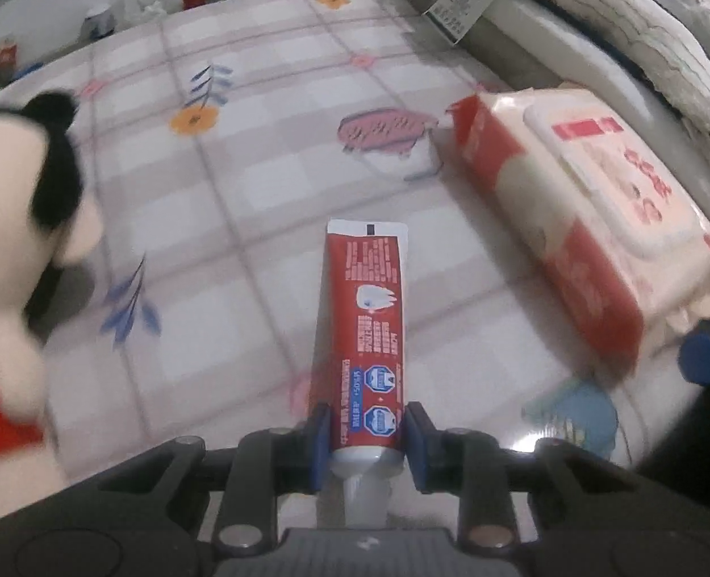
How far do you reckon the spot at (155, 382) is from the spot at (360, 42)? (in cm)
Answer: 33.3 cm
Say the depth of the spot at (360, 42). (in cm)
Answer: 34.9 cm
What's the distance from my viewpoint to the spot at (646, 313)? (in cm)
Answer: 16.7 cm
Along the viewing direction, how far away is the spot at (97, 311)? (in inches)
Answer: 7.8 in
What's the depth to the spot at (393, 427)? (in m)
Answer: 0.147 m
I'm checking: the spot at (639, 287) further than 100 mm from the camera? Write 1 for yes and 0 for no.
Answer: 1
